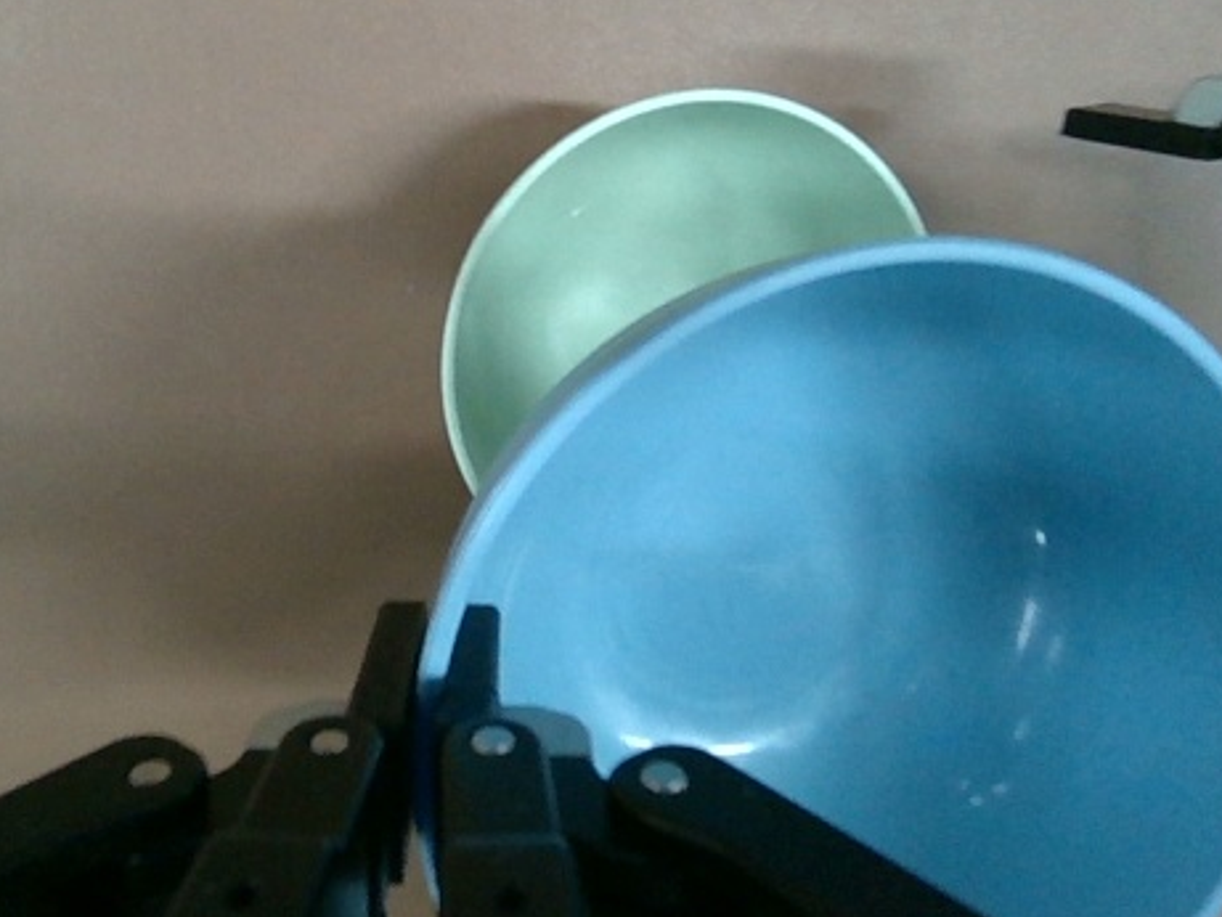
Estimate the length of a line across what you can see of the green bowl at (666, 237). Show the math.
Physical size ≈ 11.5 cm
Opposite edges: (440, 361), (844, 127)
Size in pixels = sqrt((844 - 440)^2 + (361 - 127)^2) = 467 px
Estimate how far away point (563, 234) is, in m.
0.291
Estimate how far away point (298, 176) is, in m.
0.282
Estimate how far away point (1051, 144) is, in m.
0.330
